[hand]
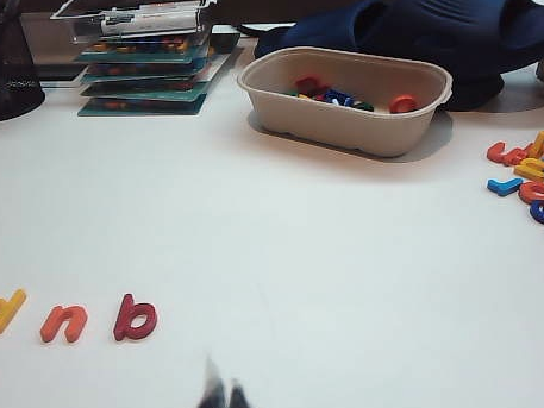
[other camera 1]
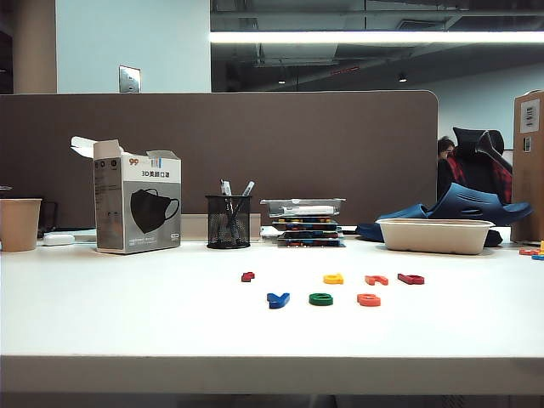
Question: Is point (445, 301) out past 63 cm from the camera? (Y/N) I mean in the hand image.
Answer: N

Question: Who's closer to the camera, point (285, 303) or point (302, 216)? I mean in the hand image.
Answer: Weighing point (285, 303) against point (302, 216) for camera distance, the nearer is point (285, 303).

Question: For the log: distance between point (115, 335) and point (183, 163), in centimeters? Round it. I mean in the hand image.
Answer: The distance of point (115, 335) from point (183, 163) is about 19 cm.

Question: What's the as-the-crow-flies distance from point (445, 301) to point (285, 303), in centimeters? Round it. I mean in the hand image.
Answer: Measured in 3D, the distance from point (445, 301) to point (285, 303) is 10 cm.

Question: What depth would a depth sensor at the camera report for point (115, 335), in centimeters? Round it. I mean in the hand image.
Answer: Point (115, 335) sits 32 cm from the camera.

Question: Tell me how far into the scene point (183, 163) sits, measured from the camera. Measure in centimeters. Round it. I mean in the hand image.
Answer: Judging by eye, point (183, 163) is 48 cm from the camera.

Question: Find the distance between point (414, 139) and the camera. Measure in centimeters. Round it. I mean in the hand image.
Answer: Point (414, 139) lies at roughly 45 cm from the camera.

